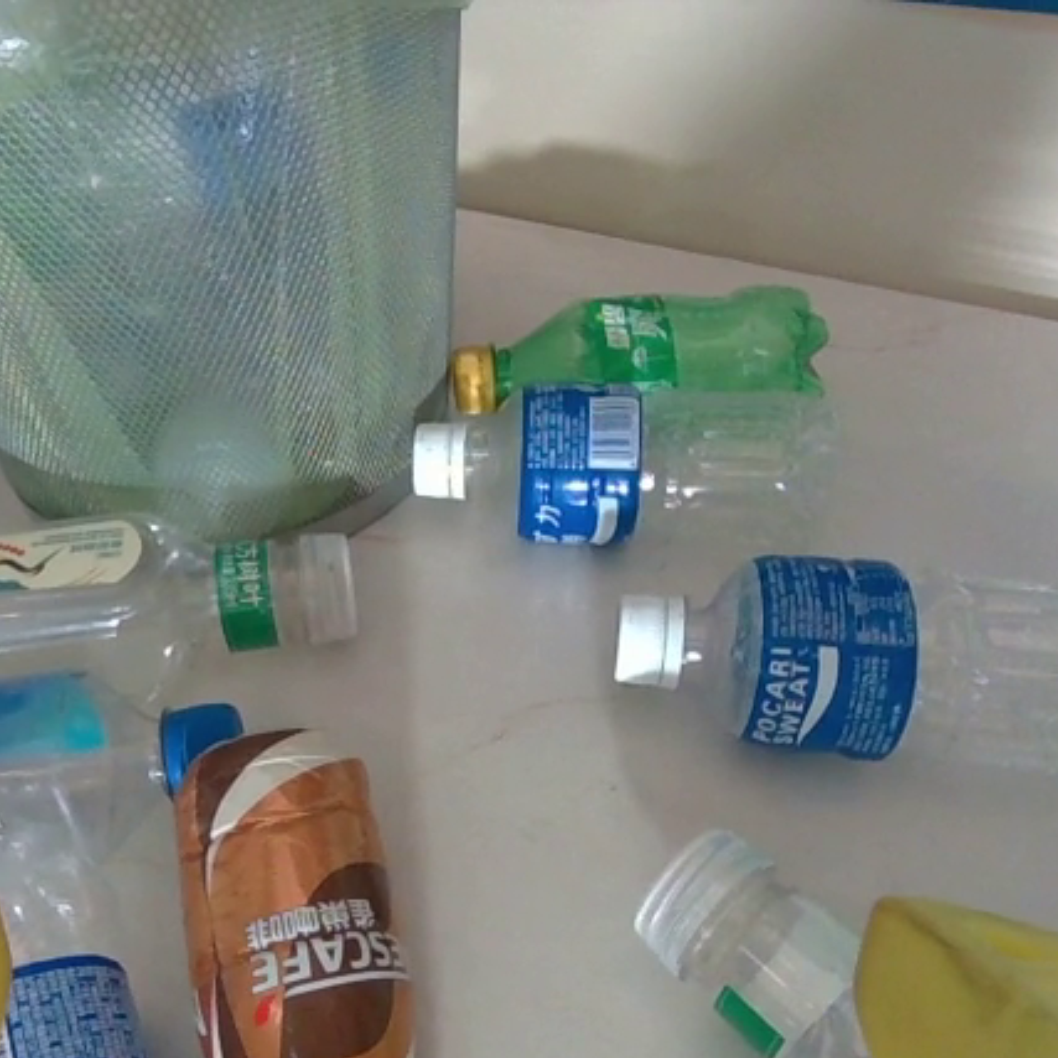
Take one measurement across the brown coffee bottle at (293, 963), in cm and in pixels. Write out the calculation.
Real size: about 5.4 cm
Edges: (191, 975), (403, 952)
Size in the image = sqrt((403 - 191)^2 + (975 - 952)^2) = 213 px
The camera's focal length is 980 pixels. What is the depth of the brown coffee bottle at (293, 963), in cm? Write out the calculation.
Depth = focal length * real size / size in the image = 980 * 5.4 / 213 = 24.8 cm
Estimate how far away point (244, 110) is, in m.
0.270
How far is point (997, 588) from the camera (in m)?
0.300
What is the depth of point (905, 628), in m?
0.291
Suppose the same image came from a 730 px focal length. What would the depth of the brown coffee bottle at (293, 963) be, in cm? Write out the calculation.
Depth = focal length * real size / size in the image = 730 * 5.4 / 213 = 18.5 cm
